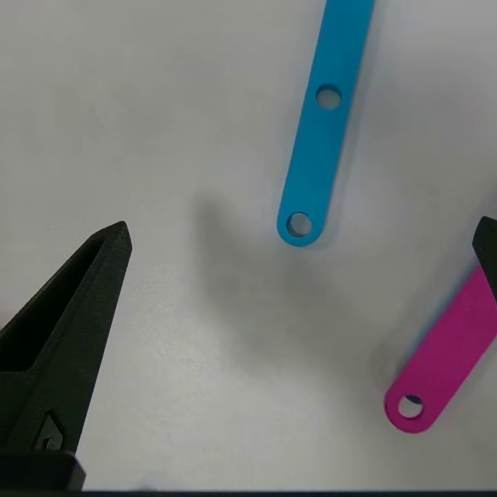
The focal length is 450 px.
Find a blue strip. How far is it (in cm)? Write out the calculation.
Position in the image: (342, 28)
Endpoints: (301, 115), (346, 125)
Apparent size = √((346 - 301)² + (125 - 115)²) = 46 px
True size ≈ 1.8 cm
Depth = focal length × true size / apparent size = 450 × 1.8 / 46 = 17.6 cm
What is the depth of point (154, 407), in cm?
18.1
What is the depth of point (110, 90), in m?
0.184
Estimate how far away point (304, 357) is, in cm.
17.9
